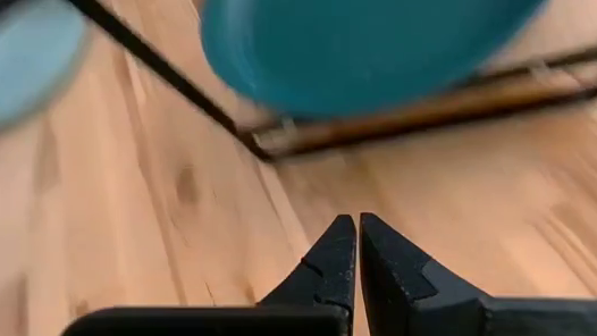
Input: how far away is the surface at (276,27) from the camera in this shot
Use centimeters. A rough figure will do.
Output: 23 cm
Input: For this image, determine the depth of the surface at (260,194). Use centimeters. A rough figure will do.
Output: 25 cm
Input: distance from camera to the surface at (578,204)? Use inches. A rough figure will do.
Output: 7 in
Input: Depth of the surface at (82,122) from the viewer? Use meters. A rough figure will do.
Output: 0.38 m
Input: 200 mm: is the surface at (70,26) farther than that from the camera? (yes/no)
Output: yes
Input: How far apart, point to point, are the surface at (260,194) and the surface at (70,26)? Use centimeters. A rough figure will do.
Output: 37 cm
